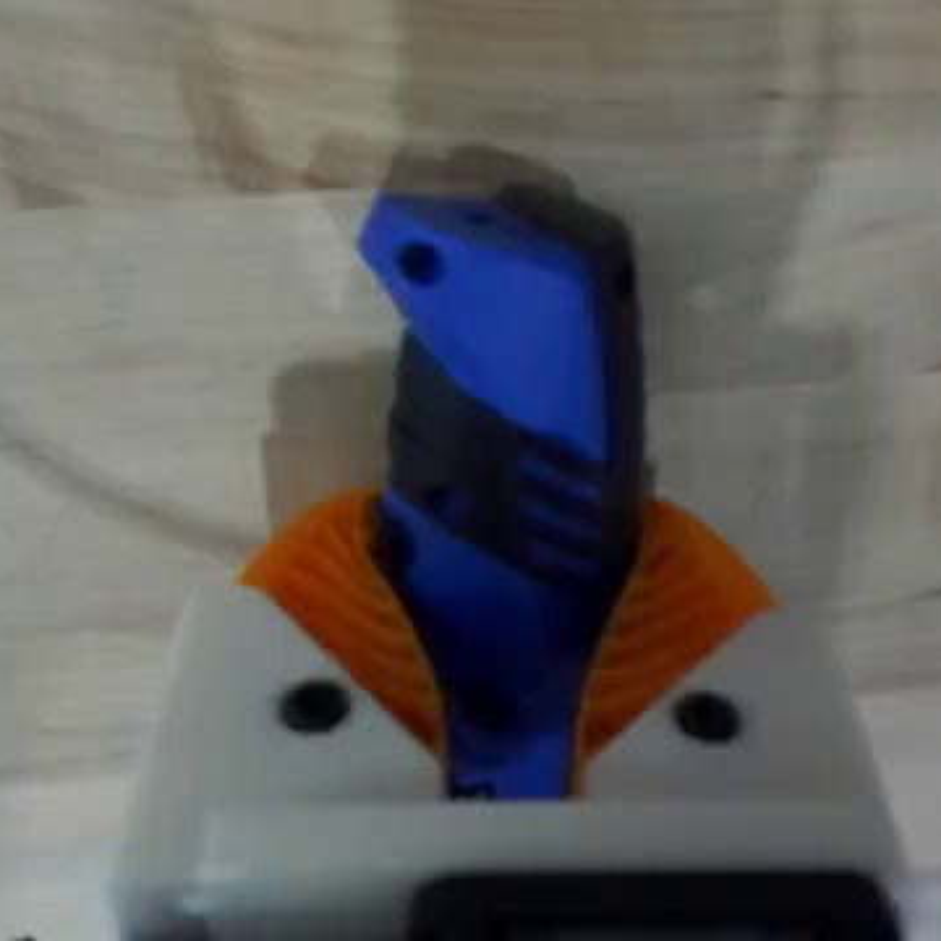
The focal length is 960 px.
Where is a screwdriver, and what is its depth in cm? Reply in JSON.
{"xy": [503, 341], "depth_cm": 17.0}
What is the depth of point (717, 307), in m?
0.184
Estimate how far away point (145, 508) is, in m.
0.193
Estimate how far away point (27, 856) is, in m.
0.240
